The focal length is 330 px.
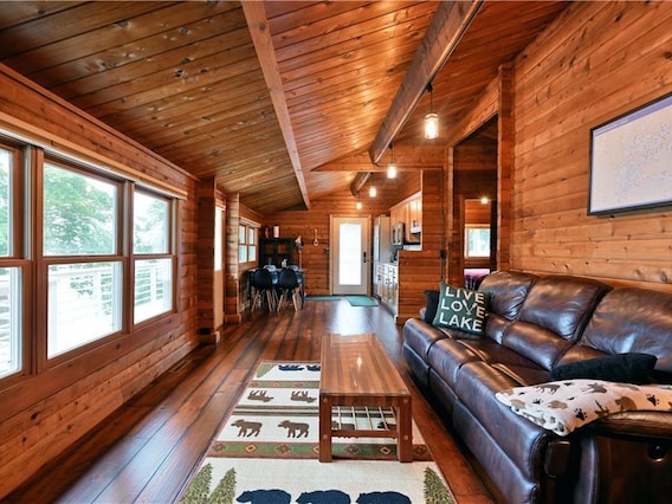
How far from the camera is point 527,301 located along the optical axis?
2703 mm

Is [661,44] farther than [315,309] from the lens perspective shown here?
No

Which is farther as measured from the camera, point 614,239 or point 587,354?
point 614,239

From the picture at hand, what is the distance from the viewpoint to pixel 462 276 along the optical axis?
523 centimetres

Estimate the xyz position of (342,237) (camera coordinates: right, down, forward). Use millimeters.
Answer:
(158, -399, 8931)

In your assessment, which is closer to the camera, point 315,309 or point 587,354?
point 587,354

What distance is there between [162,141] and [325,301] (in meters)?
5.57

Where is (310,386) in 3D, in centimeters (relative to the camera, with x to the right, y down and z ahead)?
(-22, 116, 288)

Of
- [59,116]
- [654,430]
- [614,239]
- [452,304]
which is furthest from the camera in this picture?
[452,304]

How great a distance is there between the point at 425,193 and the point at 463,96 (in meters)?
1.64

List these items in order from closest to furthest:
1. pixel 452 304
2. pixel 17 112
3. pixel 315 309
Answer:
1. pixel 17 112
2. pixel 452 304
3. pixel 315 309

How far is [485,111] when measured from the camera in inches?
162

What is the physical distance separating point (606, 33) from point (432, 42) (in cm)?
114

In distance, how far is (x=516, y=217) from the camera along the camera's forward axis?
357 centimetres

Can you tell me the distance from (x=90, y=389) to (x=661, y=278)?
11.8 feet

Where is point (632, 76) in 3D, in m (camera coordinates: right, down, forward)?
(1.85, -1.10, 2.18)

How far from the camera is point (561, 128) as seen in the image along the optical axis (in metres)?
2.86

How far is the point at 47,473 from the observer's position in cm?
171

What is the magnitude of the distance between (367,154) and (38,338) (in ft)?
16.0

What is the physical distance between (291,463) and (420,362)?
141 cm

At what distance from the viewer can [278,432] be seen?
84.2 inches

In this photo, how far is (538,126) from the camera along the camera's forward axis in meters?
3.19

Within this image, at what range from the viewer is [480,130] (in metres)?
4.80
